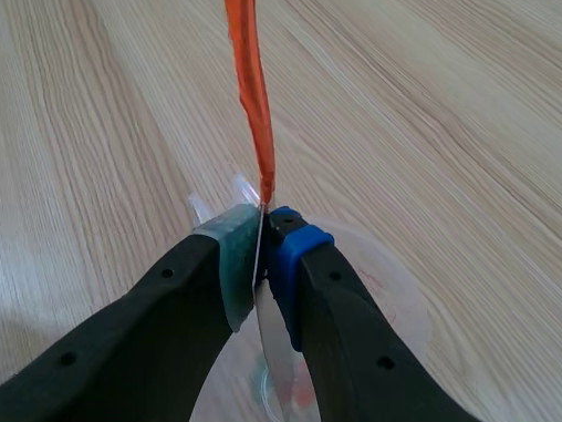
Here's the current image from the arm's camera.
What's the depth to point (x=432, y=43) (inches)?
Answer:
14.3 in
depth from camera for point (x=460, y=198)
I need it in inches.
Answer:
10.9 in
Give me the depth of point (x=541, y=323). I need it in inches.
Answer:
8.9 in
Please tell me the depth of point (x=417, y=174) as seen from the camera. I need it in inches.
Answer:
11.4 in
